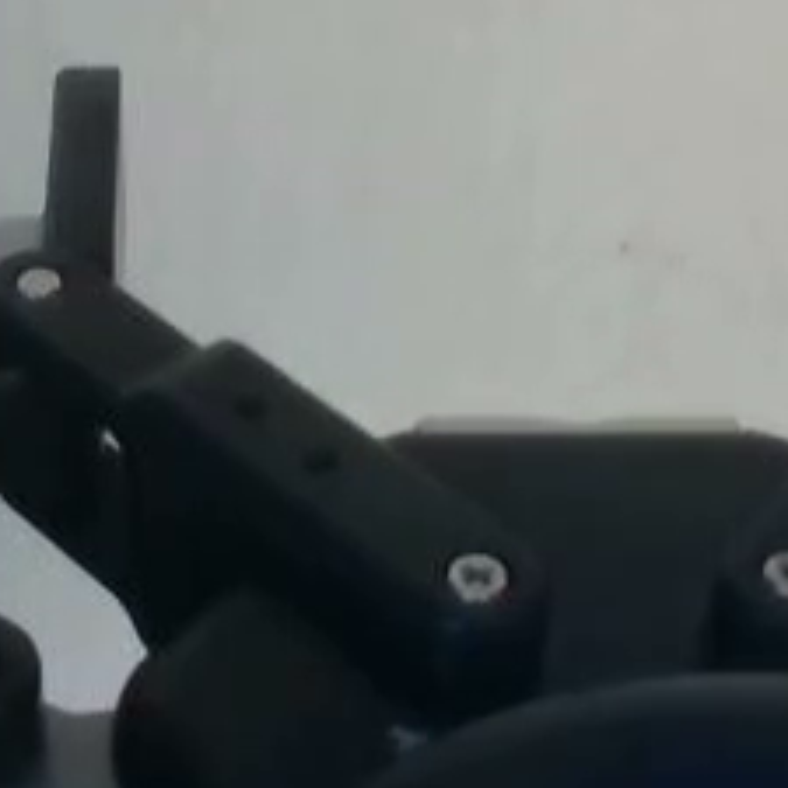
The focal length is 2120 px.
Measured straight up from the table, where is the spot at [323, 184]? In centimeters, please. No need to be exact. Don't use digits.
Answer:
zero centimetres
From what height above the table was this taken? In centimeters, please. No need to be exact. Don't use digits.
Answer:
forty-six centimetres
